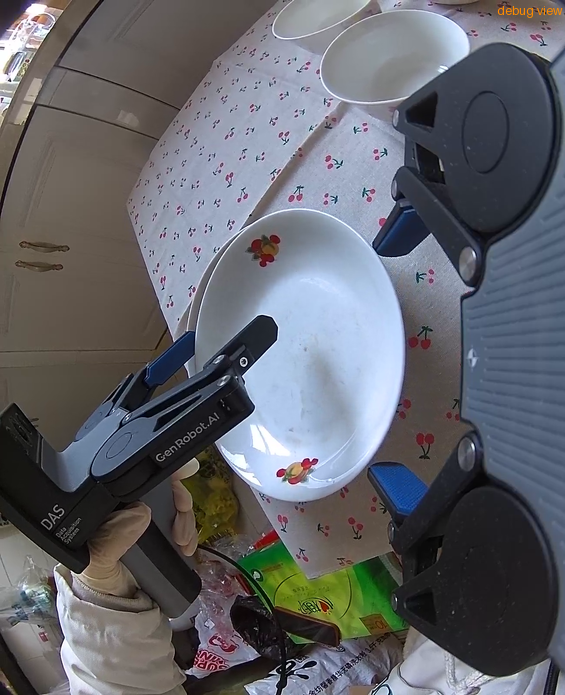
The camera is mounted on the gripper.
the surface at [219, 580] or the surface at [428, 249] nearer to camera the surface at [428, 249]
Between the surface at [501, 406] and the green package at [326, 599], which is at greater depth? the green package at [326, 599]
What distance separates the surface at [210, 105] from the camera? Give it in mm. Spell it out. three hundred sixteen millimetres
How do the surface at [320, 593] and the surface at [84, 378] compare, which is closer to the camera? the surface at [320, 593]
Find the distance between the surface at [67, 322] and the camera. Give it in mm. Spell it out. eight hundred eight millimetres
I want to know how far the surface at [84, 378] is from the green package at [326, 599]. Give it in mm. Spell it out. one thousand one hundred nine millimetres
